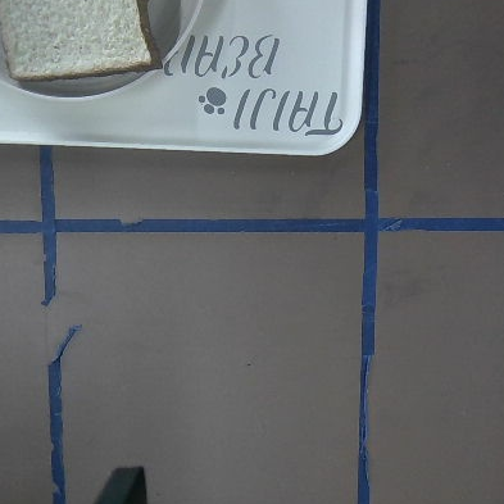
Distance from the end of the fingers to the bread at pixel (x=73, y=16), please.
Roughly 36.2 centimeters.
